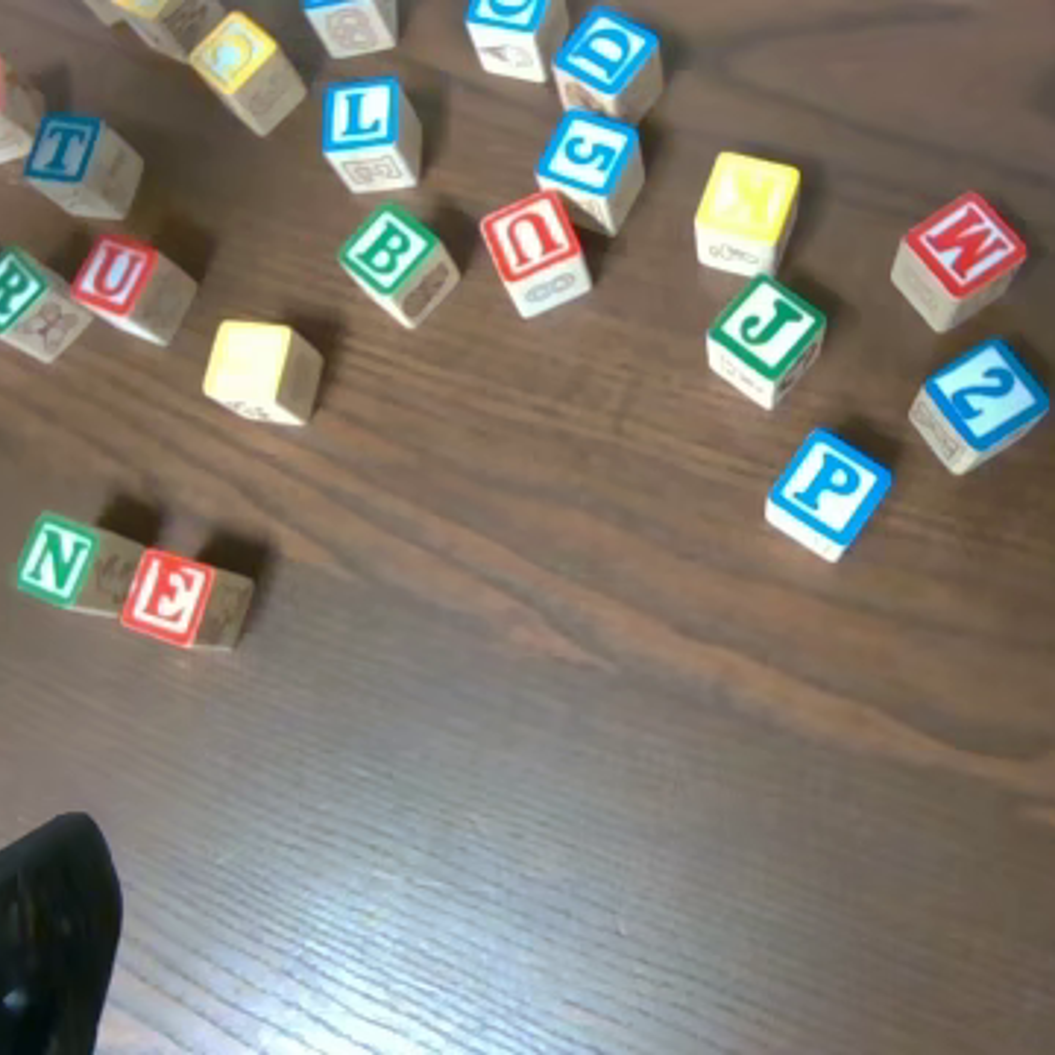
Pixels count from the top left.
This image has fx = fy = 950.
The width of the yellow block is 30 mm.
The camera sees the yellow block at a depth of 333 mm.
